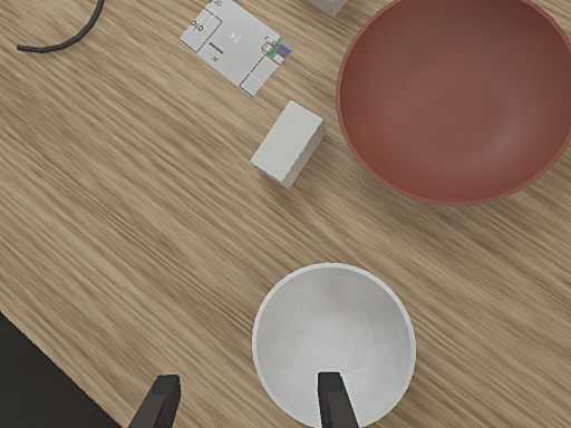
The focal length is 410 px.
Camera view: the bowl near (334, 338) left or right of the gripper?
right
i need the depth for the card near (236, 45)
[cm]
about 34.1 centimetres
In the wrist view, how should the gripper be shifted to sit in line with the block near (289, 144) in cm?
1.8 centimetres right, 4.3 centimetres up
Within 5 centimetres, is the end effector aimed at the card near (236, 45)? (yes/no)
no
What planar move lines the claw up with the bowl near (456, 98), no forward motion in cm?
14.1 centimetres right, 7.3 centimetres up
fingertips to the bowl near (334, 338), forward component along the approach axis only in cm?
about 14.3 centimetres
How far forward, along the gripper's axis, is the bowl near (456, 98) from the tips of the jaws in cm?
about 20.5 centimetres
